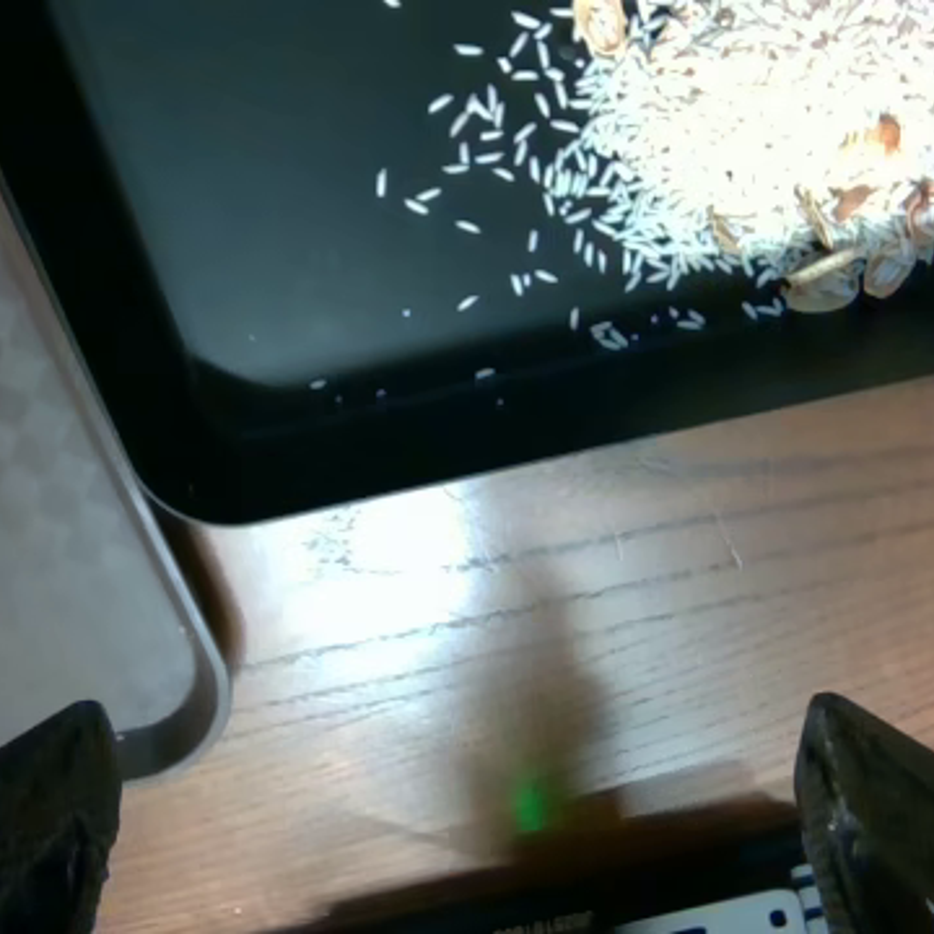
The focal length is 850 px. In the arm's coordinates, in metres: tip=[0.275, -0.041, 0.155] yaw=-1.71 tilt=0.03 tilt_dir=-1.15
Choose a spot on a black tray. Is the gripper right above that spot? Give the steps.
Black tray: pixel (193, 125)
Spot straight below the gripper: (429, 354)
Error right in the picture ≈ -0.061 m
Error up in the picture ≈ 0.063 m
Picture right, in the arm's axes = (cos(yaw), sin(yaw)) = (cos(-1.71), sin(-1.71)) = (-0.139, -0.990)
Picture up, in the arm's axes = (-sin(yaw), cos(yaw)) = (0.990, -0.139)
Move = error right · picture right + error up · picture up = -0.061 · (-0.139, -0.990) + 0.063 · (0.990, -0.139) = (0.071, 0.052) m
Target = tip + move = (0.275, -0.041) + (0.071, 0.052) = (0.346, 0.011) m
Distance to move = √(0.071² + 0.052²) = 0.088 m
Lined up (within 0.02 m)? 0.088 ≥ 0.02, so no
